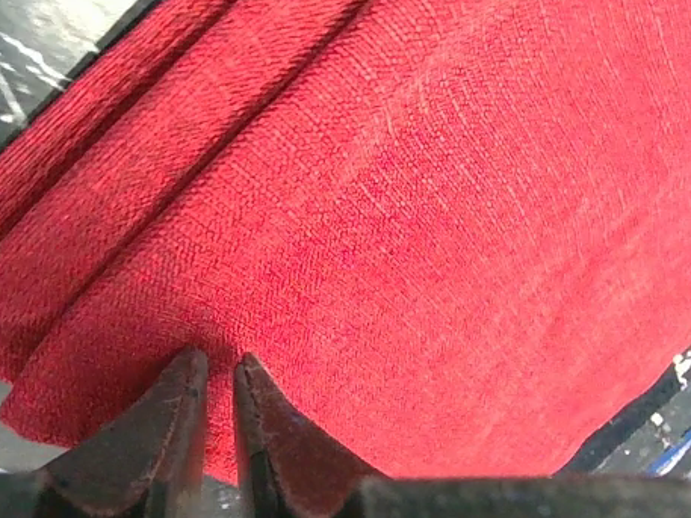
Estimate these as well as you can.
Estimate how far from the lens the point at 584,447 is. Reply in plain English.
The camera is 32.1 cm from the point at 584,447.

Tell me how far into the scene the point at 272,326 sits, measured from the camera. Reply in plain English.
Maybe 14.5 cm.

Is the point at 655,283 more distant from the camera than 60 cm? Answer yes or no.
No

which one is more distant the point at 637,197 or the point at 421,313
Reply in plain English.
My answer is the point at 637,197.

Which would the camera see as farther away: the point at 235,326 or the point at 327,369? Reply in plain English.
The point at 327,369.

